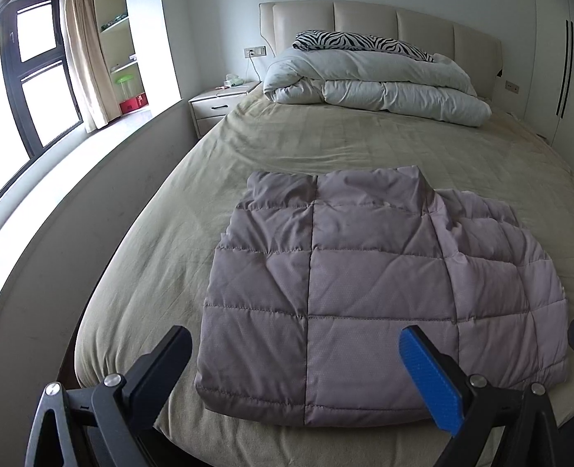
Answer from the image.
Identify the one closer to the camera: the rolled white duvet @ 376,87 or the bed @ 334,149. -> the bed
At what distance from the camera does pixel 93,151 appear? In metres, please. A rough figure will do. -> 1.12 metres
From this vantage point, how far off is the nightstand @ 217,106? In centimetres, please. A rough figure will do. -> 163 centimetres
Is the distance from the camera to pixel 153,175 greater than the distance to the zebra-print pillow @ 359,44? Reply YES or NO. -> YES
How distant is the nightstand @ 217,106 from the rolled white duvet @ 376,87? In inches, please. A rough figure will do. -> 48 inches
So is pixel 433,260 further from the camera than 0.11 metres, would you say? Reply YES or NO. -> YES
